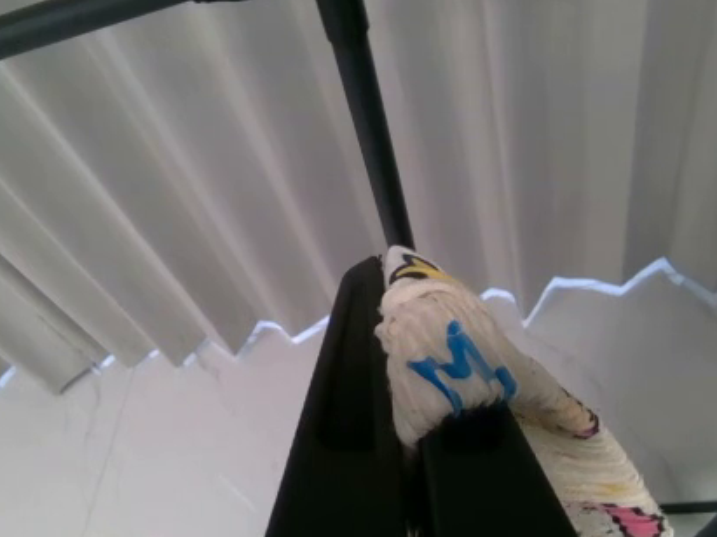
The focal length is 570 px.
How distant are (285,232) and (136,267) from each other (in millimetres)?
368

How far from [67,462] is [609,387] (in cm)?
134.9

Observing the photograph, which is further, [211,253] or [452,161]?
[211,253]

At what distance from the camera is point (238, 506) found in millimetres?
1255

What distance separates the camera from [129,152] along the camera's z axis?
3.640 feet

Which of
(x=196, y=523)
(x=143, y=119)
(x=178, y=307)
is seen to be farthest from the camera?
(x=178, y=307)

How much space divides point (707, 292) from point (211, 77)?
117.2 cm

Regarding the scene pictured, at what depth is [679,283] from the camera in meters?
1.346

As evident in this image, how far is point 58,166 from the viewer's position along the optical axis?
3.615 feet

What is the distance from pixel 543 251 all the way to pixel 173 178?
2.710 feet

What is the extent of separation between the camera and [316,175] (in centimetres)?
117.1

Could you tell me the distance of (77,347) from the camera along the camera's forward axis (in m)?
1.550

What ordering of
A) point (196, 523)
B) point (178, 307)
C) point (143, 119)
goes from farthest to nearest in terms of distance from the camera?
point (178, 307) > point (196, 523) > point (143, 119)

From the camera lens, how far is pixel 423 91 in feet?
3.321

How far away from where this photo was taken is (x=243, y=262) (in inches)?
53.09

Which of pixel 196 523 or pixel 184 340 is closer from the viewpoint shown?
pixel 196 523

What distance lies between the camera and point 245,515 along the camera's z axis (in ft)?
4.055

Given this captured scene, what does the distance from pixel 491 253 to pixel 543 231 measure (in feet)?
0.442

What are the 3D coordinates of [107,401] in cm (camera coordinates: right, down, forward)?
(-69.8, 37.3, 152.8)

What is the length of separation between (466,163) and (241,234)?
51.3 centimetres

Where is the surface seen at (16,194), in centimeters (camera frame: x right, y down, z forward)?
(-69.0, -15.0, 111.2)

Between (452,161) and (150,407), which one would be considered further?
(150,407)

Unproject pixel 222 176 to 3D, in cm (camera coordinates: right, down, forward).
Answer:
(-27.9, -18.6, 115.7)
